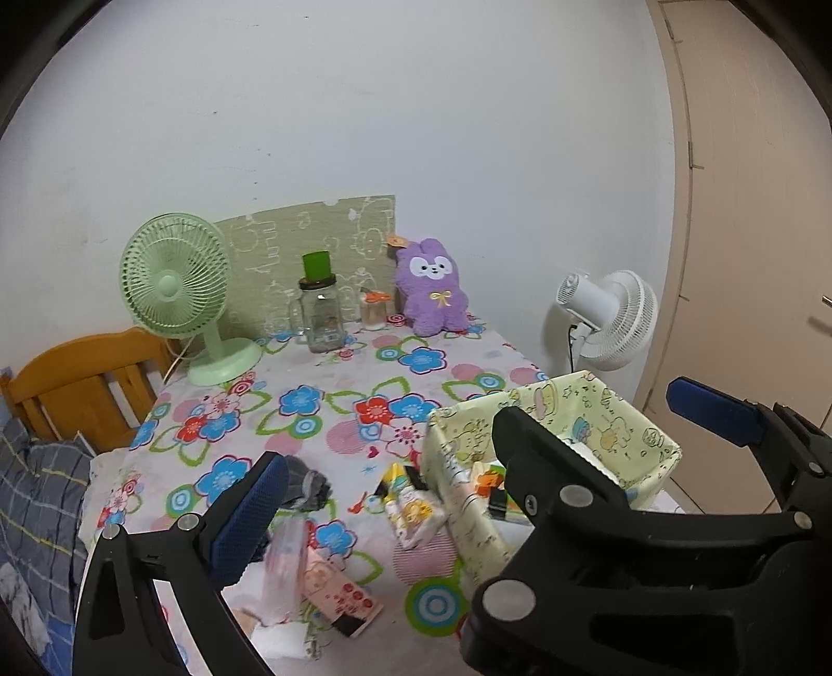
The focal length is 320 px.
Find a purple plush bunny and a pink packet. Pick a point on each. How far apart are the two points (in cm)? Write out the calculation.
Purple plush bunny: at (432, 290), depth ≈ 62.1 cm
Pink packet: at (338, 593), depth ≈ 20.6 cm
Difference across the image ≈ 34.5 cm
Depth difference = 62.1 - 20.6 = 41.5 cm
Distance = sqrt(difference across the image^2 + depth difference^2) = sqrt(34.5^2 + 41.5^2) = 54.0 cm
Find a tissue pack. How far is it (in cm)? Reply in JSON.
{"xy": [410, 507], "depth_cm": 25.0}
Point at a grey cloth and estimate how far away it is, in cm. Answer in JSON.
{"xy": [307, 488], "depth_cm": 27.9}
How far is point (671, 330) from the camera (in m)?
0.952
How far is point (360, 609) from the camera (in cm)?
19.8
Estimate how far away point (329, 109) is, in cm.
48.8
